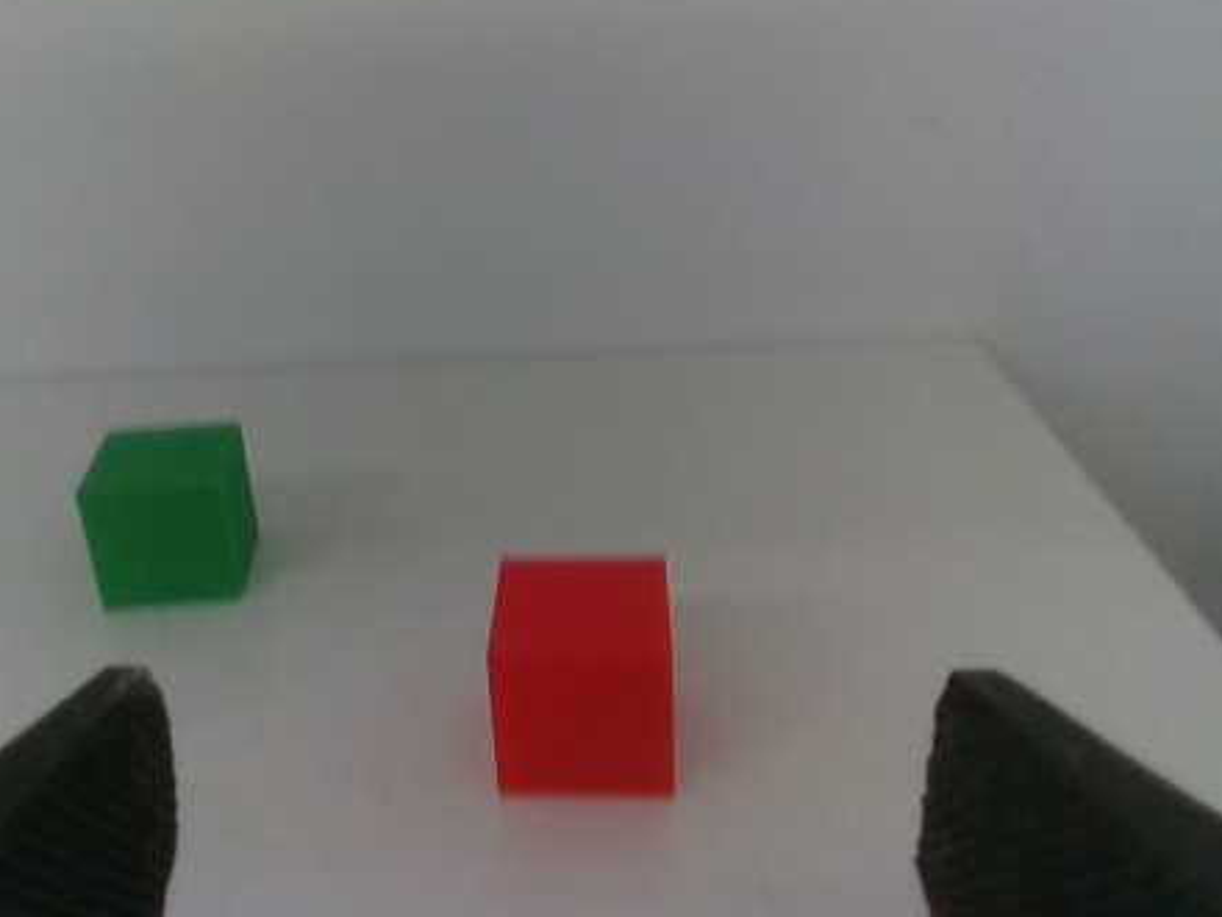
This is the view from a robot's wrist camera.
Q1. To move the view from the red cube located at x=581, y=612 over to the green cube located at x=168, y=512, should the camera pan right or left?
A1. left

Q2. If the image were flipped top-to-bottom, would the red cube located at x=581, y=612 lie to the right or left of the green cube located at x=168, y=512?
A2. right

